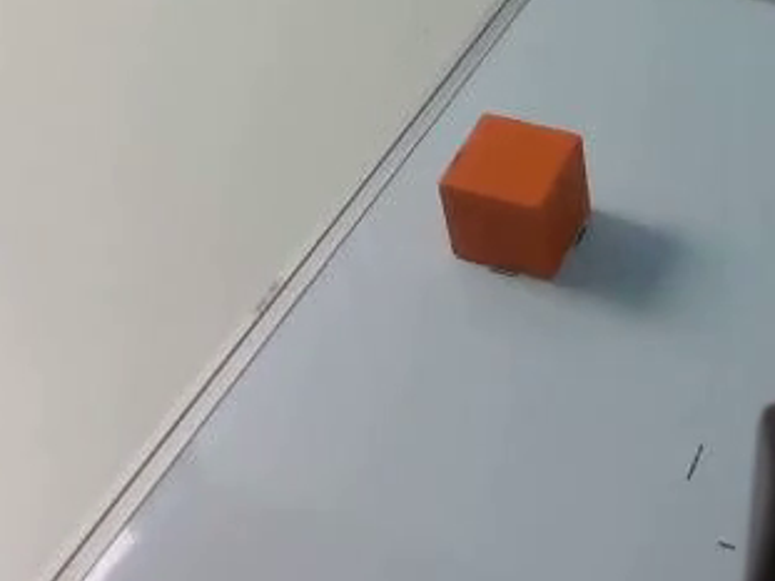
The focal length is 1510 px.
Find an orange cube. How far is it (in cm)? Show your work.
Pixel: (514, 190)
Opposite edges: (498, 269), (533, 123)
Size in the image = √((533 − 498)² + (269 − 123)²) = 150 px
Real size ≈ 6.9 cm
Distance from the camera = focal length × real size / size in the image = 1510 × 6.9 / 150 = 69.5 cm
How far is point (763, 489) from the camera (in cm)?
10.2
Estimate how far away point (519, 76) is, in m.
0.802
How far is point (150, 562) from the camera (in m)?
0.609
